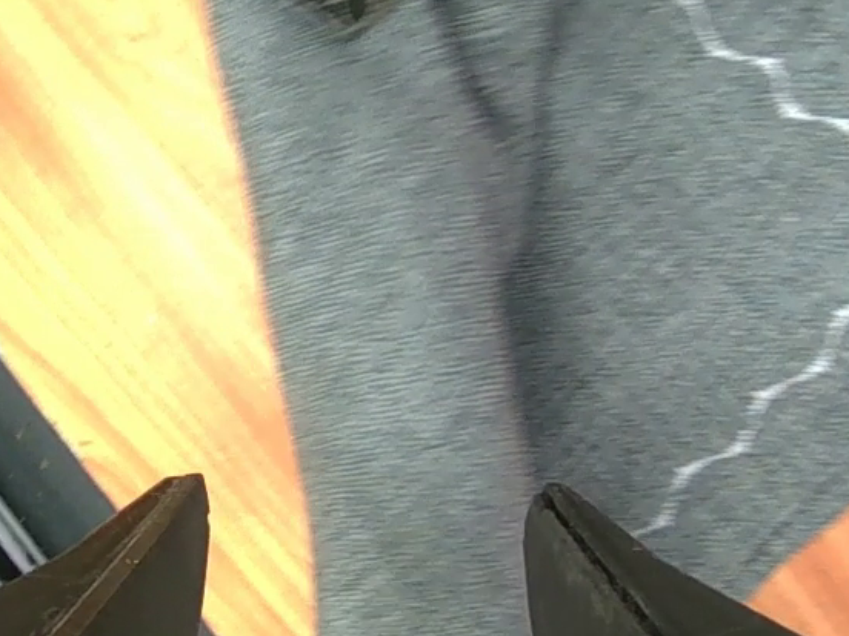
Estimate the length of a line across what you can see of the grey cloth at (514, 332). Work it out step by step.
Actual span: about 15.6 cm
Edge pixels: (221, 64), (772, 569)
Span in pixels = sqrt((772 - 221)^2 + (569 - 64)^2) = 747 px
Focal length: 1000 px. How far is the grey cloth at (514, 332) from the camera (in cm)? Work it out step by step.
Distance = focal length * actual span / span in pixels = 1000 * 15.6 / 747 = 20.9 cm
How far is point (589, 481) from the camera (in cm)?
22.0
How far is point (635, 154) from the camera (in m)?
0.207
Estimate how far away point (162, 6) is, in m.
0.226
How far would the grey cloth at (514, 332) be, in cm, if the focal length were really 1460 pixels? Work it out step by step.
Distance = focal length * actual span / span in pixels = 1460 * 15.6 / 747 = 30.5 cm
